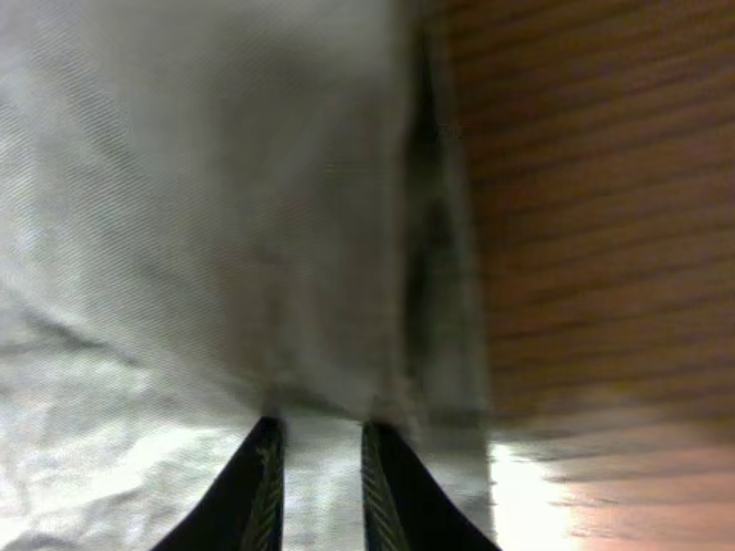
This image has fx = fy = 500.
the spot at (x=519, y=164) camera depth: 79 millimeters
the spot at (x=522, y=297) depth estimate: 85 millimeters
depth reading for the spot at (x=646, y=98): 74 millimeters
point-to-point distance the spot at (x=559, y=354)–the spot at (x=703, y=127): 39 millimeters
